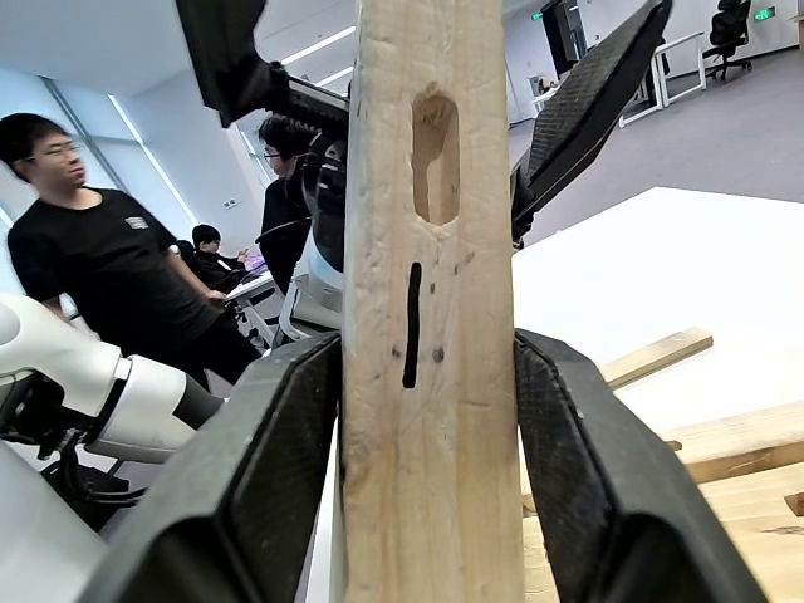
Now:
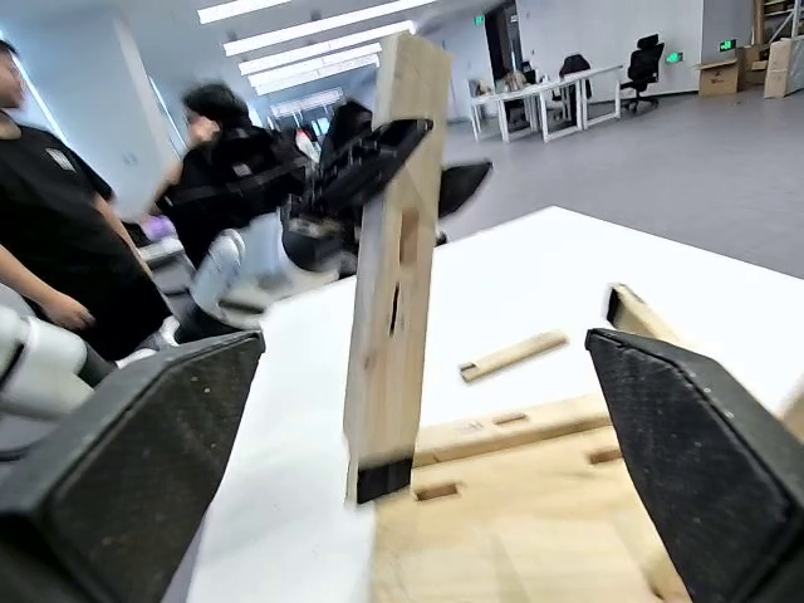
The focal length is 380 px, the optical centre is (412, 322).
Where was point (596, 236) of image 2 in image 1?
[723, 211]
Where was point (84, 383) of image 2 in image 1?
[182, 423]
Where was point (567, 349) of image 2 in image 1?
[712, 354]
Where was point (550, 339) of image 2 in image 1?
[691, 341]
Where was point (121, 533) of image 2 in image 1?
on the gripper
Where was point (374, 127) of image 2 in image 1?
moved
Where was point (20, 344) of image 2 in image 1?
[120, 380]
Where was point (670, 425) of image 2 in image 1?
on the gripper
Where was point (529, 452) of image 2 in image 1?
hidden
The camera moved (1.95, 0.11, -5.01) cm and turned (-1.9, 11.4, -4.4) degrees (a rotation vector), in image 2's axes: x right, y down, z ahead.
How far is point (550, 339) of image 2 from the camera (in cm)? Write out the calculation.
Match in image 1: (691, 341)
Lens distortion: small
Corrected for the turn = (691, 341) rotated by (1.9, -11.4, 4.4) degrees = (586, 343)
Disparity in x = 586 − 550 = 36 px
Pixels from centre = 586 − 412 = 174 px
Depth = (focal length × move right − pixels from centre × move ahead) ÷ disparity = (380 × 1.95 − 174 × (-5.01)) ÷ 36 = (741 − (-871.74)) ÷ 36 = 1612.74 ÷ 36 = 44.8 cm
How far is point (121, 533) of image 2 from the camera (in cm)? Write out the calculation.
Match in image 1: it moves with the camera, so can't triangulate
Depth ≈ 5.5 cm
